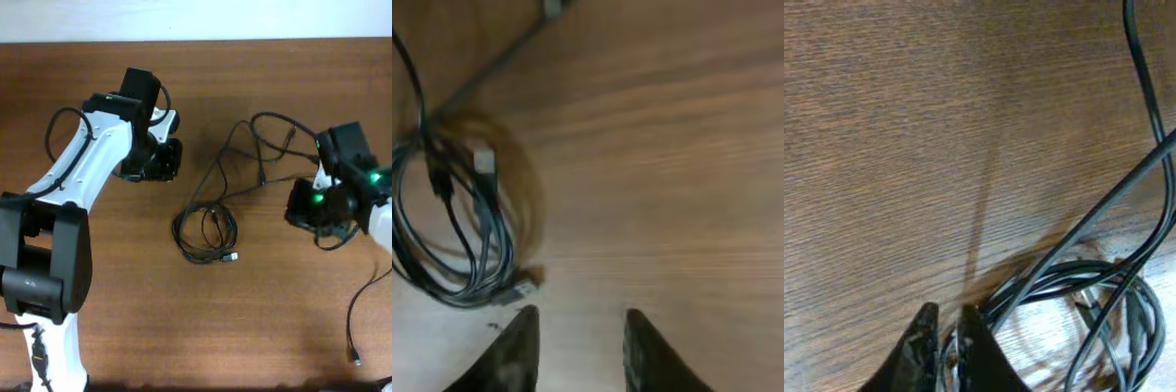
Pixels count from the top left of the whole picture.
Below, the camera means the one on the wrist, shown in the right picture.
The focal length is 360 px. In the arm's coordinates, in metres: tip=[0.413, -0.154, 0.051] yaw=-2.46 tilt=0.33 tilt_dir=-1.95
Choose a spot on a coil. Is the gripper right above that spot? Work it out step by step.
Coil: at (1128, 316)
Spot straight below the gripper: (914, 236)
Error right in the image ≈ 0.119 m
Error up in the image ≈ -0.061 m
Image right, in the arm's axes = (cos(yaw), sin(yaw)) = (cos(-2.46), sin(-2.46)) = (-0.777, -0.630)
Image up, in the arm's axes = (-sin(yaw), cos(yaw)) = (0.630, -0.777)
Move = error right × image right + error up × image up = 0.119 × (-0.777, -0.630) + (-0.061) × (0.630, -0.777) = (-0.131, -0.028) m
New position = tip + move = (0.413, -0.154) + (-0.131, -0.028) = (0.282, -0.182) m
Length of the move = √((-0.131)² + (-0.028)²) = 0.134 m
Lined up (within 0.02 m)? 0.134 ≥ 0.02, so no
